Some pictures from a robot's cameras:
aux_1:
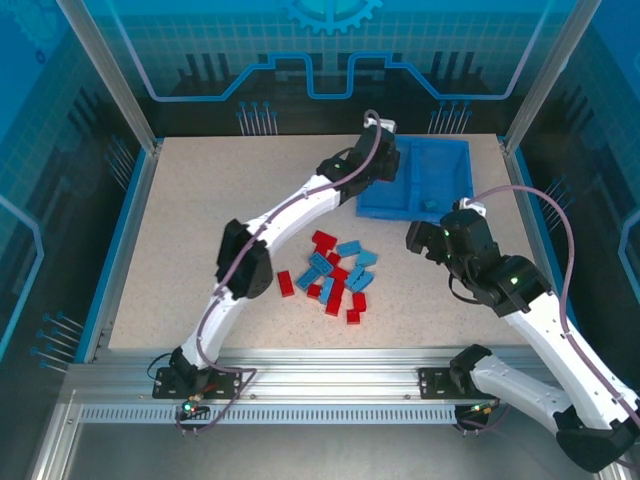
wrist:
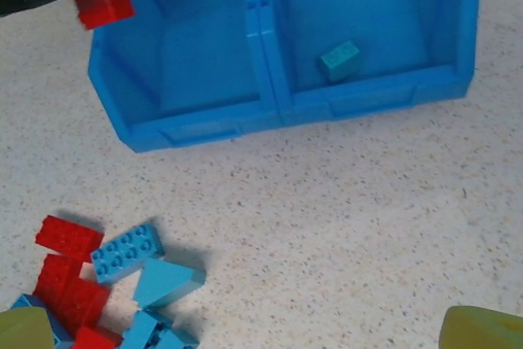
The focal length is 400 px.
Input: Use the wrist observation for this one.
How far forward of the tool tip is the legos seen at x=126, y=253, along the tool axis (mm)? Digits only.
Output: 232
